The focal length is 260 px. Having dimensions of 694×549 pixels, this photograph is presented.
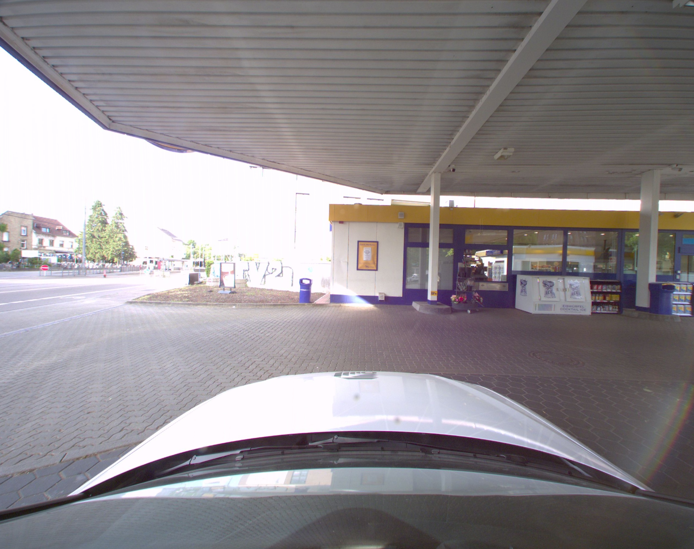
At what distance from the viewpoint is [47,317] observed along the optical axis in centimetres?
840

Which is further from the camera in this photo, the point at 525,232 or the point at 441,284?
the point at 525,232

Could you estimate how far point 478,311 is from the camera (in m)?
8.33

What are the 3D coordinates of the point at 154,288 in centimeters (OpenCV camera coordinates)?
(-1478, 113, 1945)

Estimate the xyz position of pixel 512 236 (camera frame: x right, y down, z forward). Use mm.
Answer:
(6980, -1590, 11301)

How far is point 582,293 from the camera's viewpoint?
820 cm

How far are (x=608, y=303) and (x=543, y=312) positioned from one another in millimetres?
2710

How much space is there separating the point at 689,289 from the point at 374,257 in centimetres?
1037

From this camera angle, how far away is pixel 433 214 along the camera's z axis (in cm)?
837

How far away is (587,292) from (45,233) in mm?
100565

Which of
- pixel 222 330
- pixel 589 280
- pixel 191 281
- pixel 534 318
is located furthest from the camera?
pixel 191 281

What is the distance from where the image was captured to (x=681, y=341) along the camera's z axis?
222 inches

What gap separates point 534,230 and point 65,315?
16731 mm

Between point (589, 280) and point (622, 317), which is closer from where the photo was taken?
point (622, 317)

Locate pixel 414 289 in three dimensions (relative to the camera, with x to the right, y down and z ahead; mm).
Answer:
(2242, 579, 9326)

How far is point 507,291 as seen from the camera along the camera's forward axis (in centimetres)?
922

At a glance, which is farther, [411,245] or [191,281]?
[191,281]

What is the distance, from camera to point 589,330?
637 centimetres

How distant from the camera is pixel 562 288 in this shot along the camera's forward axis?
8.28m

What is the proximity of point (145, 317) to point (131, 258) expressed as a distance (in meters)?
76.1

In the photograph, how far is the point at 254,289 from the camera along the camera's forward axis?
1602 centimetres

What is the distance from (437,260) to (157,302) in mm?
10980

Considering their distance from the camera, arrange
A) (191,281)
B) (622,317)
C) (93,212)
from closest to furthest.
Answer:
(622,317) → (191,281) → (93,212)
